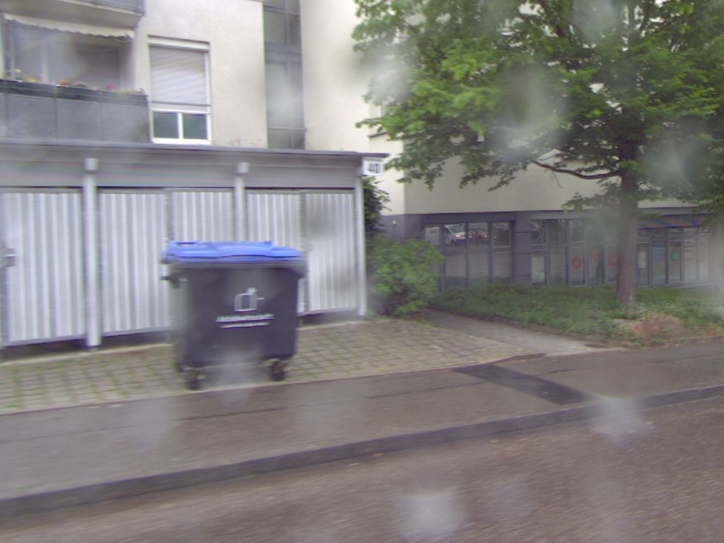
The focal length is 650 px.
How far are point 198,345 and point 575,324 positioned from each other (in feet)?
19.1

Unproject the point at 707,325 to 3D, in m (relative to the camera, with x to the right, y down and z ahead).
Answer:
(5.31, 0.81, 9.61)

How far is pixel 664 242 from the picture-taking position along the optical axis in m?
18.1

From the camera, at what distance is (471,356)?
24.8 feet

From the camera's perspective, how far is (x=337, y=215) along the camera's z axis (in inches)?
360

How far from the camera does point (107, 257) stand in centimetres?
944

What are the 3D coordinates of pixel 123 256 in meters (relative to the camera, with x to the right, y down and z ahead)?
(-2.78, -0.18, 7.90)

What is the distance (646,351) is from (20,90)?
11796 mm

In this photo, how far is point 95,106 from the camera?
13538 millimetres

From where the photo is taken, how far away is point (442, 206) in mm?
14170

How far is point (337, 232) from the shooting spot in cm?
916

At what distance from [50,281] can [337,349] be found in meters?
3.24

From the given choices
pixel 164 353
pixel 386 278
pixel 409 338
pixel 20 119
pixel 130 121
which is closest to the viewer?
pixel 164 353

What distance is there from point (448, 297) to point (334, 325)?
4.03 metres

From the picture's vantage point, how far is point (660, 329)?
29.9 feet

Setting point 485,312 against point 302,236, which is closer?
point 302,236

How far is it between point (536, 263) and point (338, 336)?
8766 millimetres

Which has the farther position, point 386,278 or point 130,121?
point 130,121

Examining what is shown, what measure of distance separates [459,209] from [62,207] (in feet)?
29.1

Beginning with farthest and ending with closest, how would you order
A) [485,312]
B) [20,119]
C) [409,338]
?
[20,119]
[485,312]
[409,338]

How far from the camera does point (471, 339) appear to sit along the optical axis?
8.36 metres

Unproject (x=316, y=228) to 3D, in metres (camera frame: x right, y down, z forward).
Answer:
(-0.62, -0.57, 9.01)

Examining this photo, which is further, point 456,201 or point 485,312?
point 456,201
